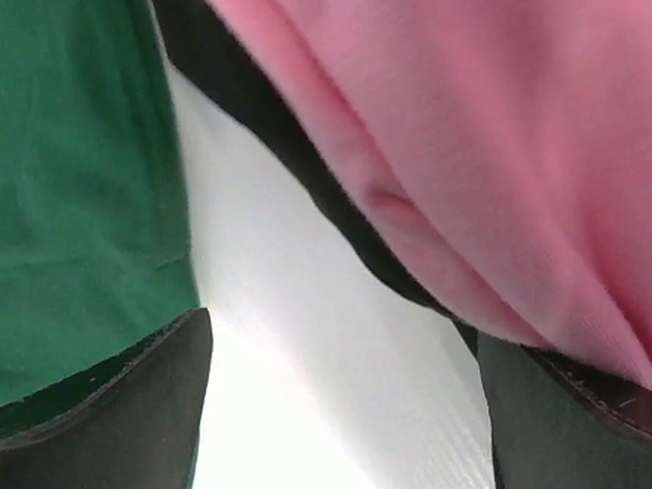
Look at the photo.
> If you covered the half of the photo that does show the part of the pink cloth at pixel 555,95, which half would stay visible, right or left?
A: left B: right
A
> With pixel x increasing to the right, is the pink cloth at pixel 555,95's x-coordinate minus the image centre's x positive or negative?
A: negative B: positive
B
